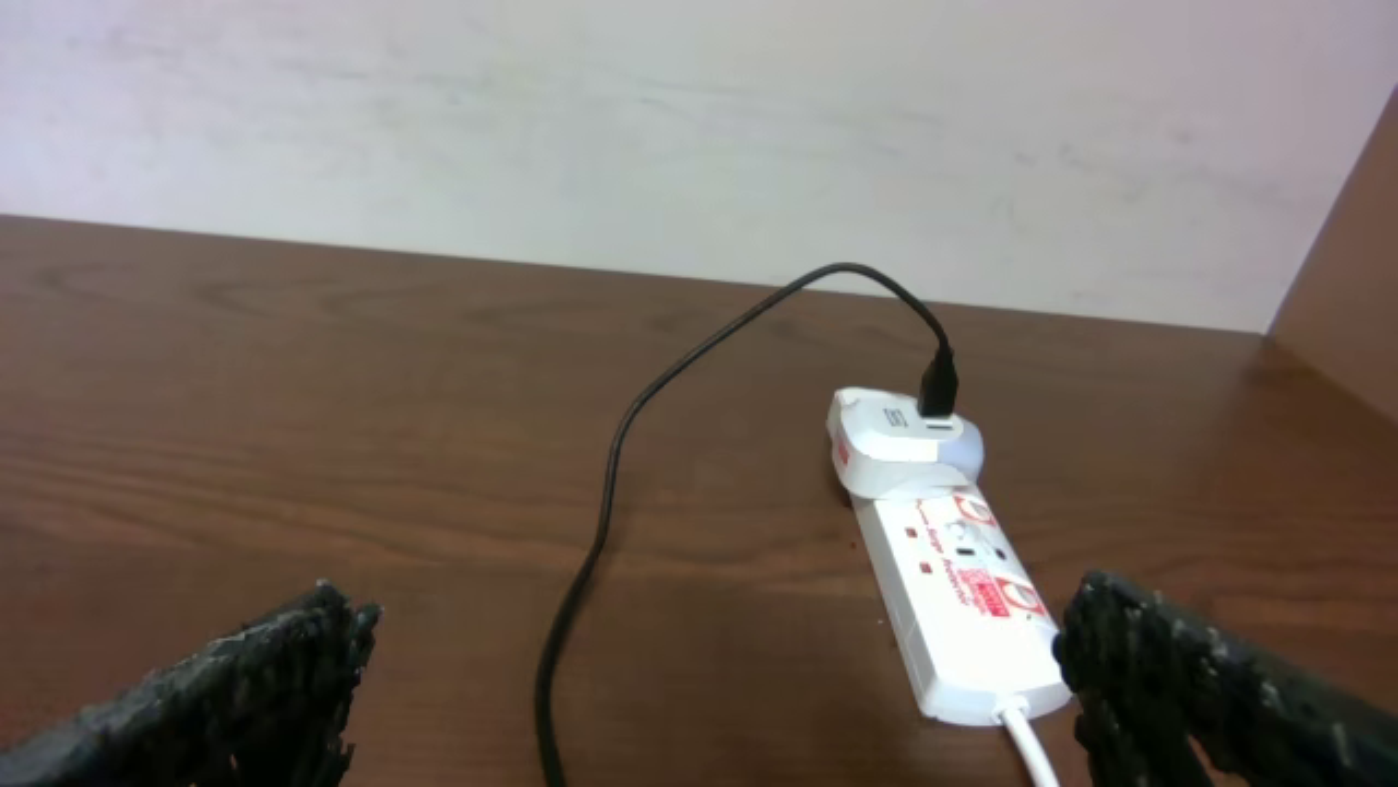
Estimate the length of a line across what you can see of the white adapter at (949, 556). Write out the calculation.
Physical span ~ 16.2 cm
Endpoints: (892, 392), (1012, 739)
Apparent span = sqrt((1012 - 892)**2 + (739 - 392)**2) = 367 px
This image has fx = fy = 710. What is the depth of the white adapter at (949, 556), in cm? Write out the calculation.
Depth = focal length * physical span / apparent span = 710 * 16.2 / 367 = 31.3 cm
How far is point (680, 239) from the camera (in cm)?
59.6
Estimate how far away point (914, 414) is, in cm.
35.0
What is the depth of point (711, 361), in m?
0.500
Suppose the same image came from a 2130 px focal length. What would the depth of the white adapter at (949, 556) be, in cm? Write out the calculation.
Depth = focal length * physical span / apparent span = 2130 * 16.2 / 367 = 94.0 cm
